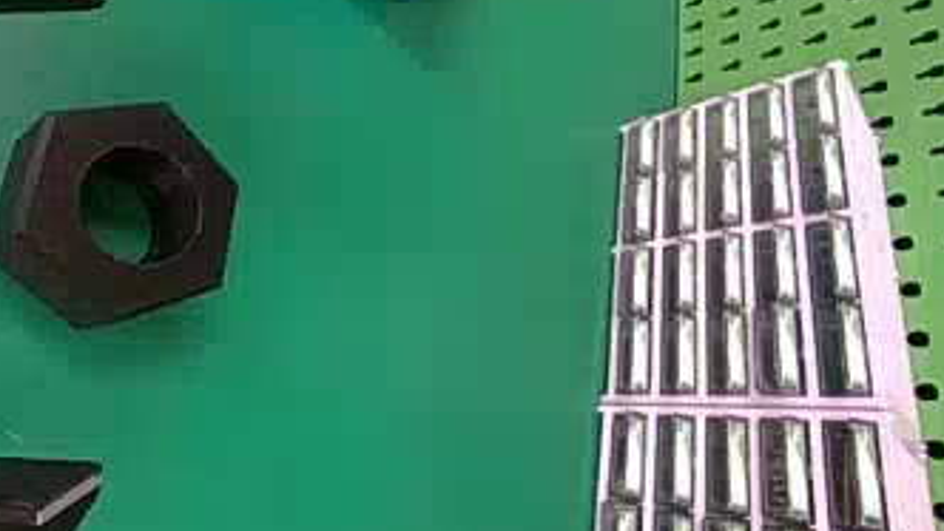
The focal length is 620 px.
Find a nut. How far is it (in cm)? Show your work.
Pixel: (132, 140)
Edges: (101, 108), (119, 320)
Size in the image = √((119 - 101)² + (320 - 108)²) = 213 px
Physical size ≈ 8.4 cm
Distance from the camera = focal length × physical size / size in the image = 620 × 8.4 / 213 = 24.5 cm
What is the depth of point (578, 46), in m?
0.69
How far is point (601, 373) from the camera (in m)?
0.60
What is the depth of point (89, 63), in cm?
29.5
